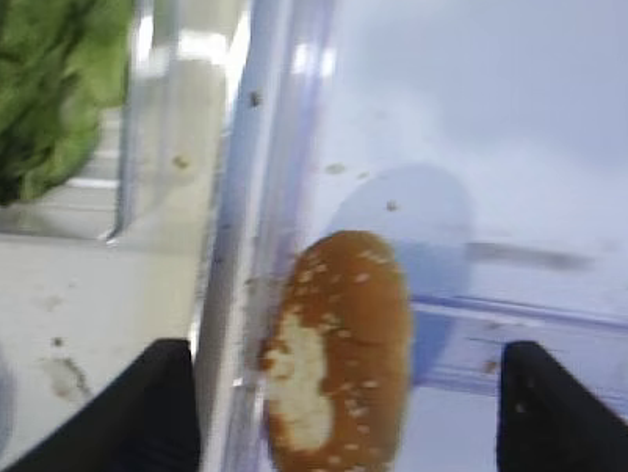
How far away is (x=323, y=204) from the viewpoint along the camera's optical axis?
297 millimetres

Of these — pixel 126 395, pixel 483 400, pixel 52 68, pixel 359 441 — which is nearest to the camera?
pixel 126 395

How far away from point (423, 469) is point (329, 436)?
9.9cm

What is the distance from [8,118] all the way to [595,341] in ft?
0.769

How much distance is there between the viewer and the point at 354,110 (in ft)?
0.956

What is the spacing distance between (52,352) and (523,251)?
188 mm

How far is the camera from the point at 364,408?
0.712ft

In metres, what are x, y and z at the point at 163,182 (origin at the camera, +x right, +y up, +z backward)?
(-0.058, 0.021, -0.299)

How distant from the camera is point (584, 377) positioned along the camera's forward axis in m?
0.296

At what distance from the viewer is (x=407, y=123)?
0.290 meters

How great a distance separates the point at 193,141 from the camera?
0.970ft

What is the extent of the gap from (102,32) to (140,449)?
8.63 inches

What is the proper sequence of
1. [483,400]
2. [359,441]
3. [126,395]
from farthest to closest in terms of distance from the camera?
[483,400] > [359,441] > [126,395]

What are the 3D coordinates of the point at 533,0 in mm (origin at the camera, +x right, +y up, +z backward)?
(82, 88, -280)

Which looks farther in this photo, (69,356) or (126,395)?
(69,356)

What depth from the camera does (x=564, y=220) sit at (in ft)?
0.949

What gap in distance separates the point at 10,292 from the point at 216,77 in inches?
4.60

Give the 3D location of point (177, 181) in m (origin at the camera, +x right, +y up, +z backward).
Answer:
(-0.053, 0.021, -0.298)

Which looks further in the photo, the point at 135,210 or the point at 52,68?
the point at 135,210

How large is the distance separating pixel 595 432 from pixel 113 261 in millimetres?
242

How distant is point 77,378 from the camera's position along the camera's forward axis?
310 millimetres

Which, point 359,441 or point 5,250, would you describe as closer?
point 359,441

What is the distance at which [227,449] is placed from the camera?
12.19 inches
